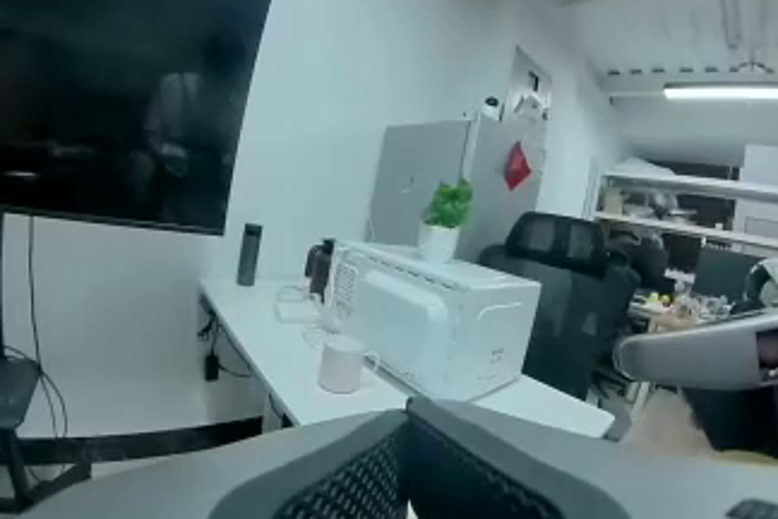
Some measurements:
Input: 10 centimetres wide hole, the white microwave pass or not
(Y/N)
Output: N
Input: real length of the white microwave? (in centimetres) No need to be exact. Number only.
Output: 49
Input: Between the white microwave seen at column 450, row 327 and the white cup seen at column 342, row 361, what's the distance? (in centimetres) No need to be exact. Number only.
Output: 21
